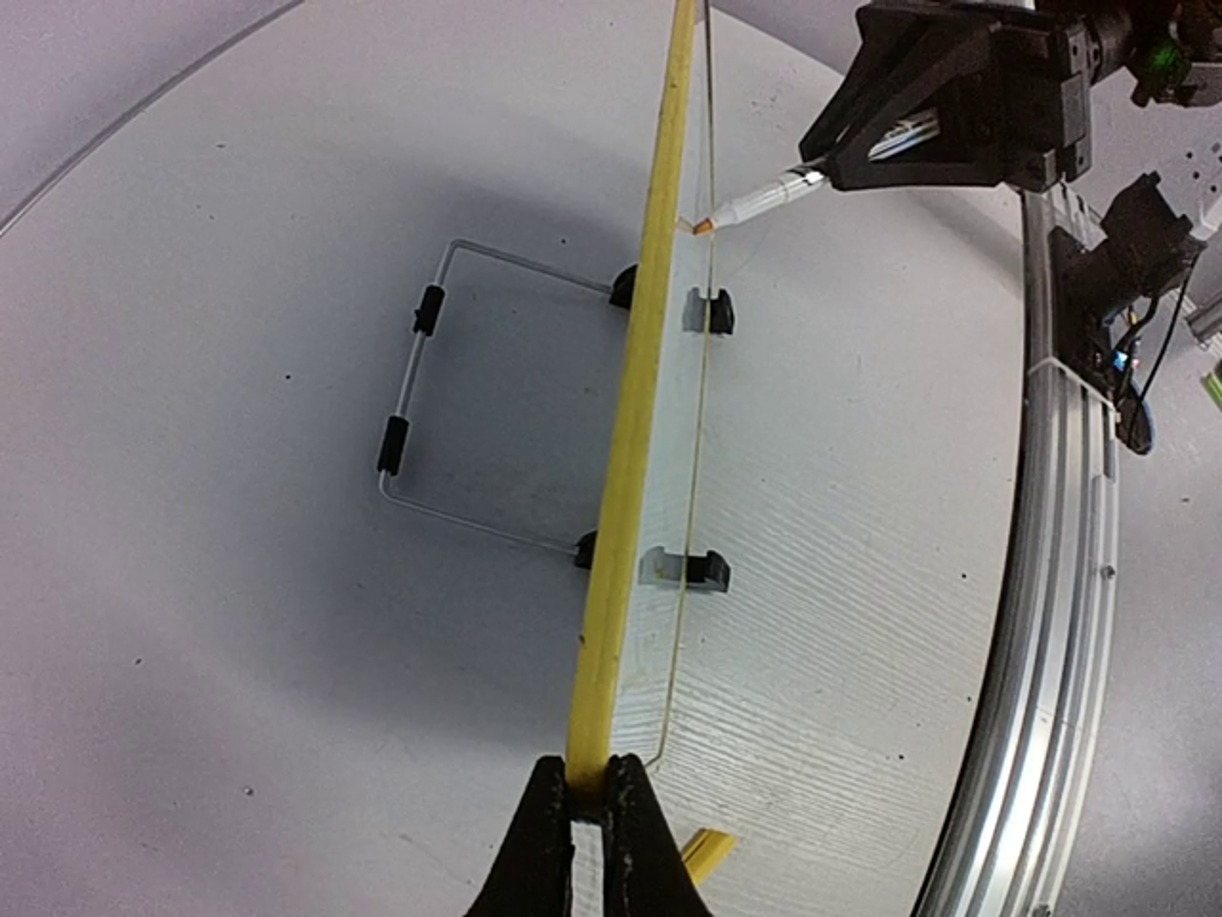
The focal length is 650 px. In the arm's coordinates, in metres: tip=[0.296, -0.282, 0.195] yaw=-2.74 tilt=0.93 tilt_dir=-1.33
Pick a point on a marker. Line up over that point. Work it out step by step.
Marker: pixel (804, 180)
Spot straight below the gripper: (504, 760)
Gap right in the picture ≈ 0.074 m
Gap up in the picture ≈ 0.172 m
Picture right, in the arm's axes = (cos(yaw), sin(yaw)) = (cos(-2.74), sin(-2.74)) = (-0.920, -0.391)
Picture up, in the arm's axes = (-sin(yaw), cos(yaw)) = (0.391, -0.920)
Move = gap right × picture right + gap up × picture up = 0.074 × (-0.920, -0.391) + 0.172 × (0.391, -0.920) = (-0.001, -0.187) m
Target = tip + move = (0.296, -0.282) + (-0.001, -0.187) = (0.295, -0.469) m
Distance to move = √((-0.001)² + (-0.187)²) = 0.187 m
Lined up already (within 0.02 m)? 0.187 ≥ 0.02, so no
